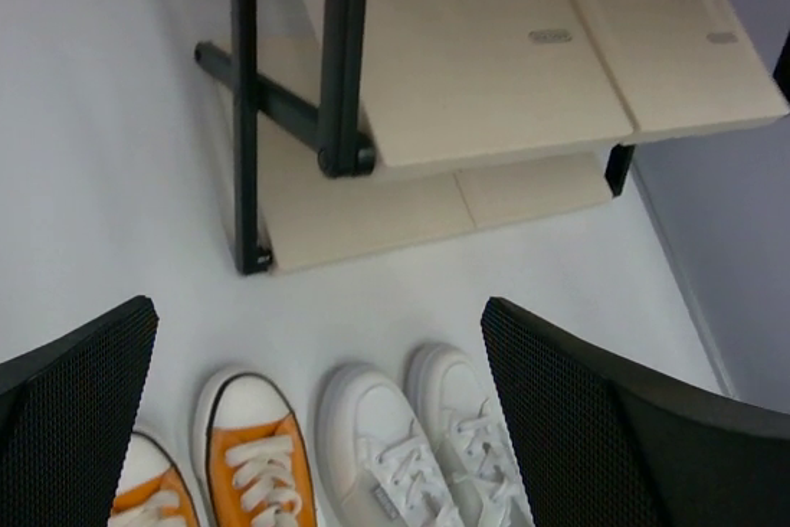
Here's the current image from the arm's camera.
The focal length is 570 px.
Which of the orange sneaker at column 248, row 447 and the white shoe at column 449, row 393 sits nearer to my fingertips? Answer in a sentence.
Between the orange sneaker at column 248, row 447 and the white shoe at column 449, row 393, my fingertips are closest to the orange sneaker.
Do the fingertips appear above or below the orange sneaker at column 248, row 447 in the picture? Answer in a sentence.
The fingertips appear above the orange sneaker at column 248, row 447 in the picture.
